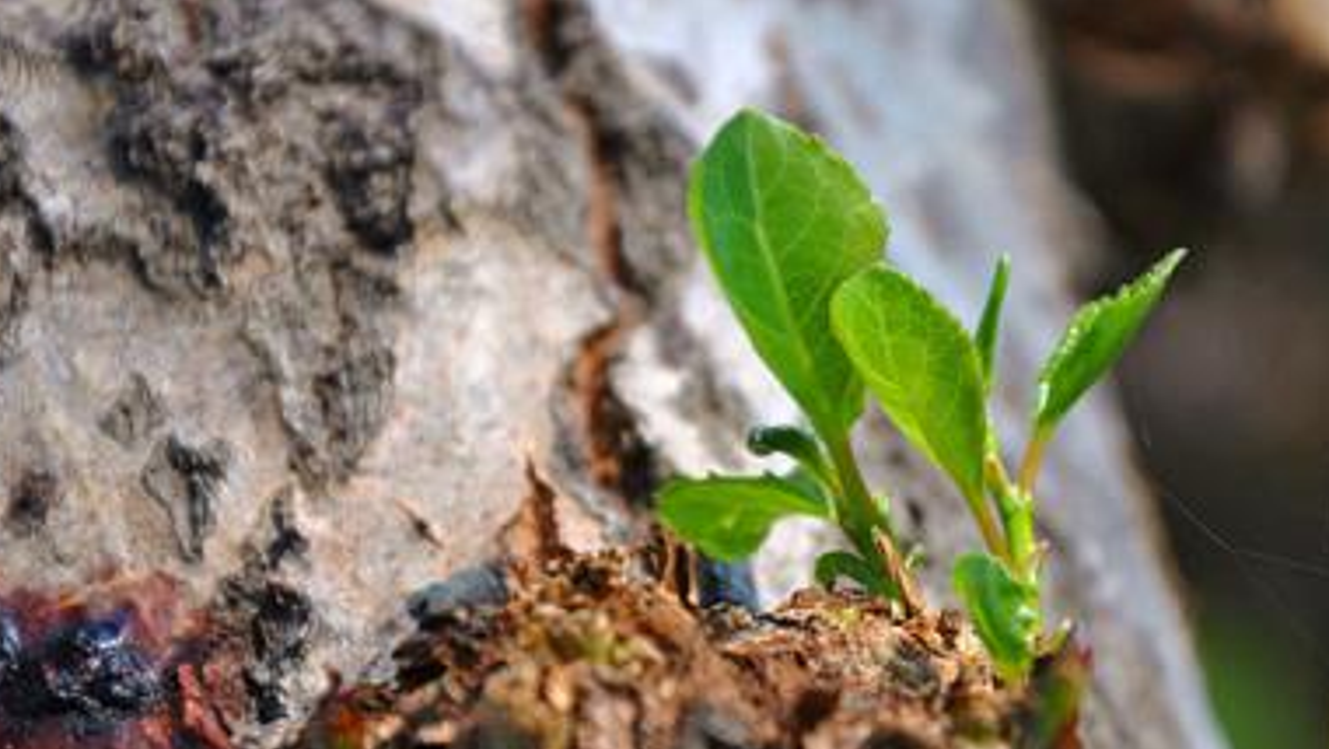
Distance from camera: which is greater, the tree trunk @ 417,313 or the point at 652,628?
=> The farther one is the tree trunk @ 417,313.
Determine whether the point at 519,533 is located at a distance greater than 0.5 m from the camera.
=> no
